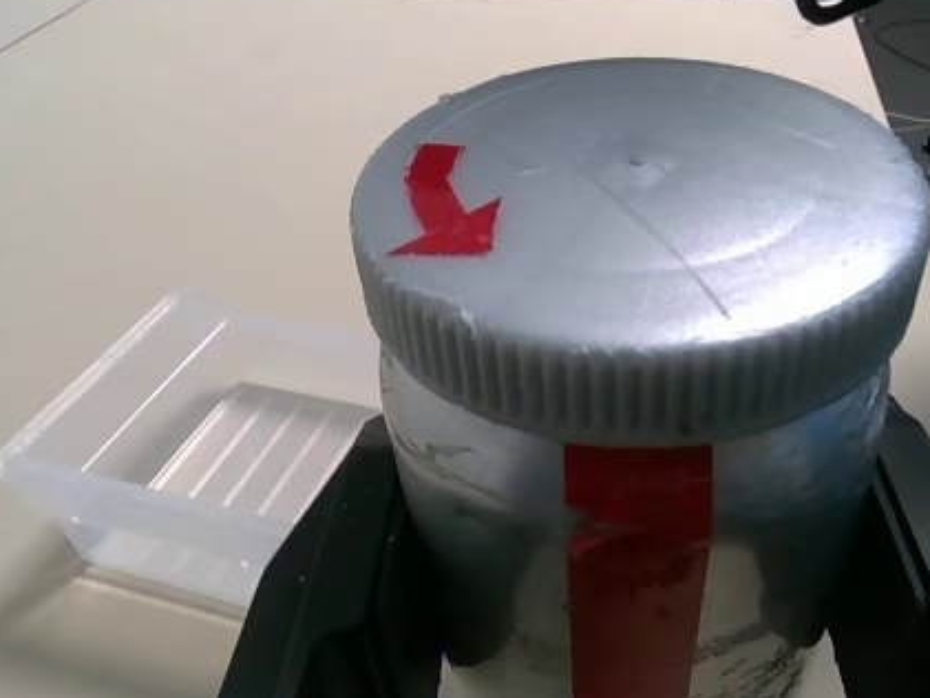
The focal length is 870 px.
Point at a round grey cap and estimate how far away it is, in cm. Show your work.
Location: (659, 252)
Opposite edges: (356, 251), (926, 251)
Size in pixels = 926 - 356 = 570 px
Real size: about 5.0 cm
Depth = focal length * real size / size in pixels = 870 * 5.0 / 570 = 7.6 cm
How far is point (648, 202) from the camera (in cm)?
8.0
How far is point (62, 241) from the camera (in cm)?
39.8
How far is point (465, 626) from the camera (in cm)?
9.7
